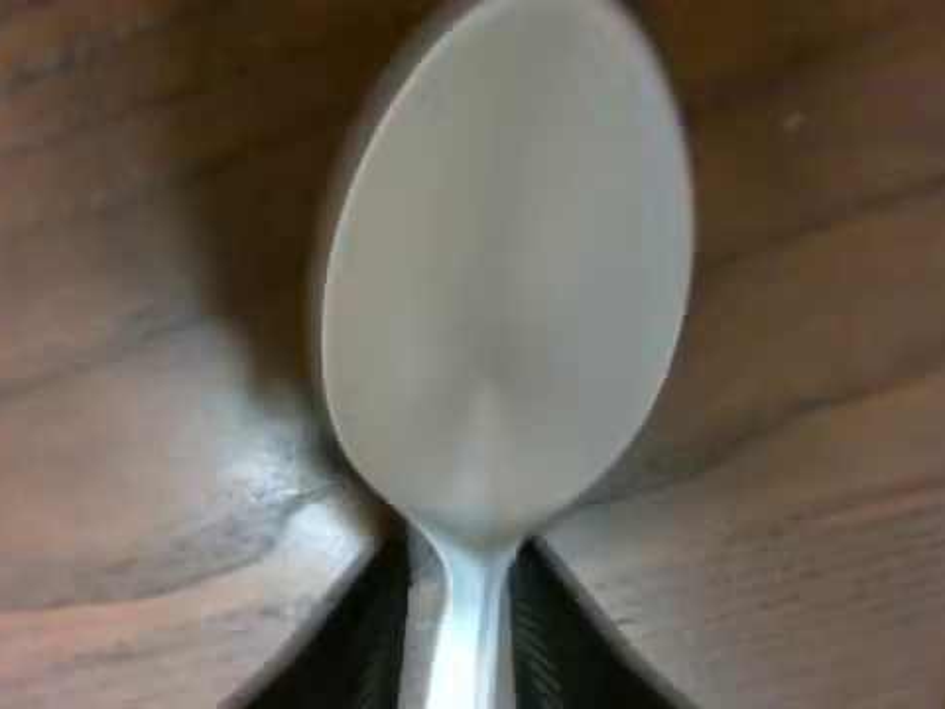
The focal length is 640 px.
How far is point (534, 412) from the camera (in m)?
0.081
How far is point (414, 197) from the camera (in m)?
0.069
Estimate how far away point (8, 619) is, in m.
0.100
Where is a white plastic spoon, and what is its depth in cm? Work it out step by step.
Position in the image: (501, 355)
Endpoints: (312, 354), (672, 354)
Span in the image = 672 - 312 = 360 px
Real span ≈ 4.4 cm
Distance = focal length · real span / span in the image = 640 · 4.4 / 360 = 7.8 cm
